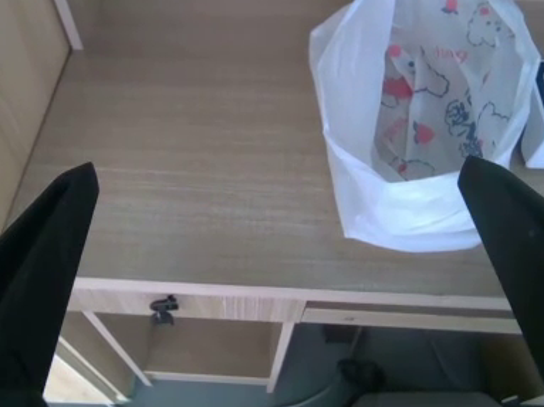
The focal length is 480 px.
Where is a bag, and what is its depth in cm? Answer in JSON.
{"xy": [423, 54], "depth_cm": 58.4}
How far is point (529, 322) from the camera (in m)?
0.099
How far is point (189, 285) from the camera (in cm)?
44.0
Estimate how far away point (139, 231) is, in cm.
46.8
